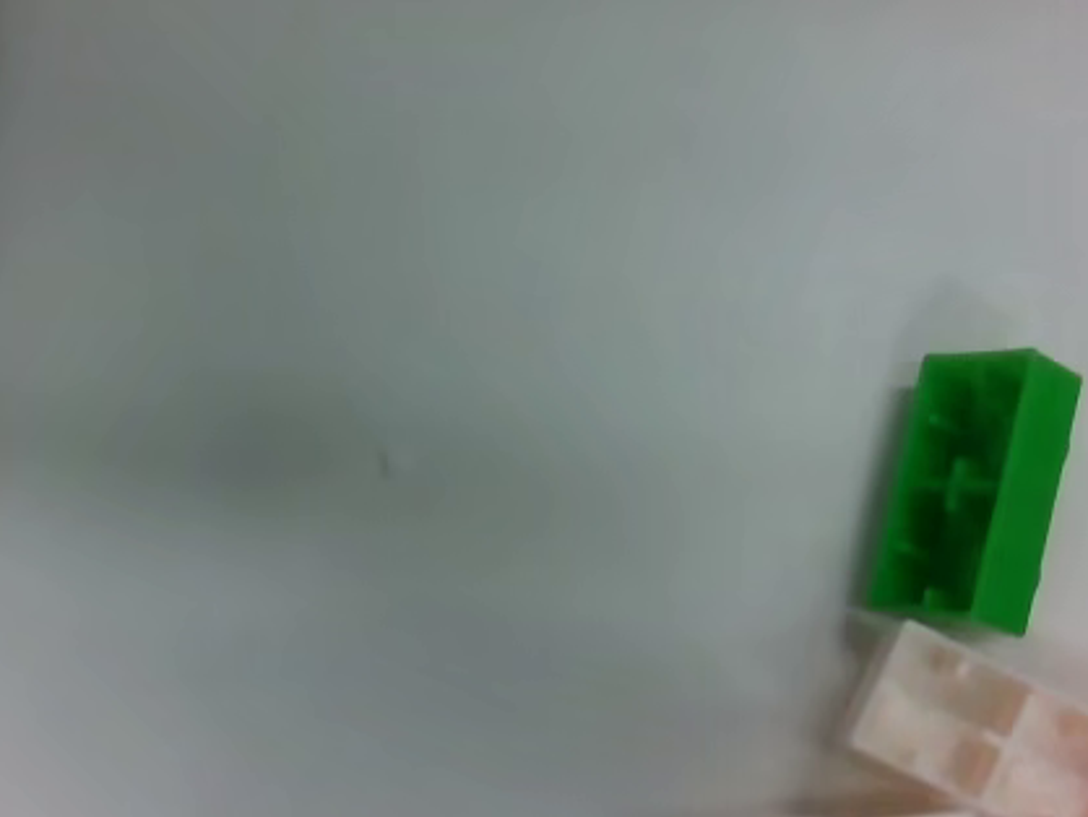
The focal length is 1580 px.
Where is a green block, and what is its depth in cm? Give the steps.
Position in the image: (972, 487)
Edge pixels: (936, 623), (996, 351)
Apparent span = sqrt((996 - 936)^2 + (623 - 351)^2) = 279 px
Real span: about 3.2 cm
Depth = focal length * real span / apparent span = 1580 * 3.2 / 279 = 18.1 cm
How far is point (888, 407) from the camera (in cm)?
19.4
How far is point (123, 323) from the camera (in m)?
0.20
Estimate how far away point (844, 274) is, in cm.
19.7
